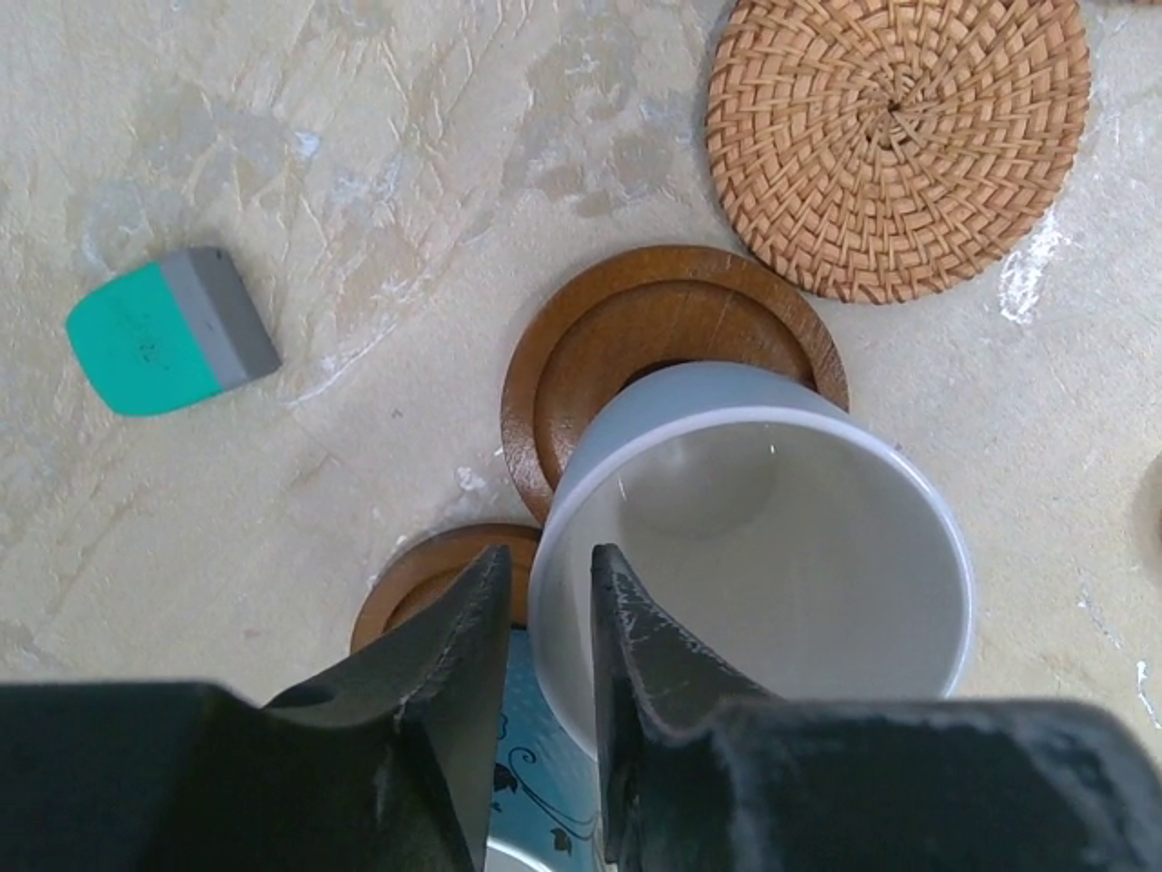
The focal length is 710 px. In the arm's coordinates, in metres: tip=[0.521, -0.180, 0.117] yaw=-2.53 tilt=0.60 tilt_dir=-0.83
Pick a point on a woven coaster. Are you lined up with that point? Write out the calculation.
Woven coaster: at (894, 137)
Going straight down, the gripper lands at: (550, 560)
Offset right in the picture: about 0.090 m
Offset up in the picture: about 0.097 m
Picture right, in the arm's axes = (cos(yaw), sin(yaw)) = (cos(-2.53), sin(-2.53)) = (-0.819, -0.574)
Picture up, in the arm's axes = (-sin(yaw), cos(yaw)) = (0.574, -0.819)
Move = offset right * picture right + offset up * picture up = 0.090 * (-0.819, -0.574) + 0.097 * (0.574, -0.819) = (-0.018, -0.131) m
Target = tip + move = (0.521, -0.180) + (-0.018, -0.131) = (0.503, -0.311) m
Length of the move = sqrt((-0.018)^2 + (-0.131)^2) = 0.132 m
Lined up (within 0.02 m)? 0.132 >= 0.02, so no
